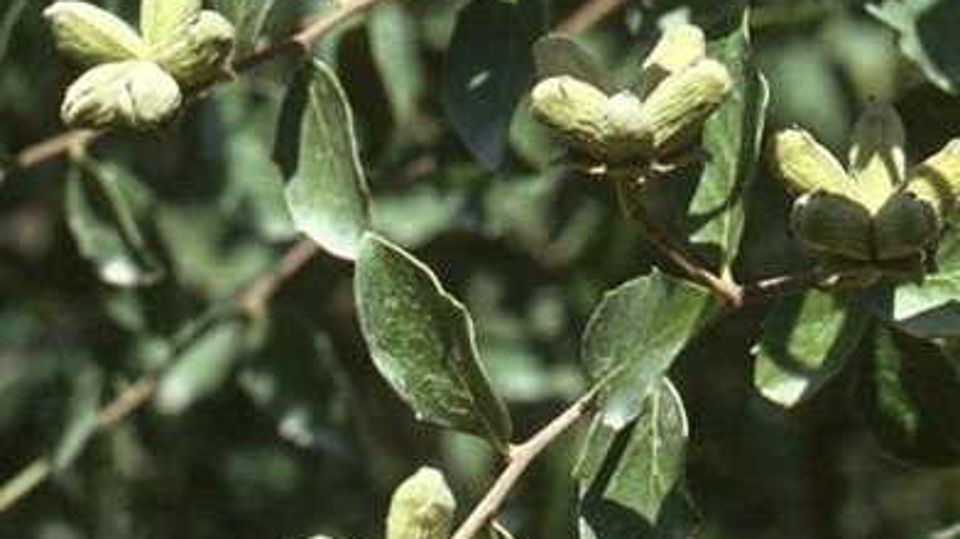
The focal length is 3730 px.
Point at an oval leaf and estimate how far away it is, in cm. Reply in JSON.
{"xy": [424, 344], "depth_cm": 49.9}
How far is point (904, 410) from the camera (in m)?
0.564
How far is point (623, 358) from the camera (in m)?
0.485
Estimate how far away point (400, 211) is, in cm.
67.0
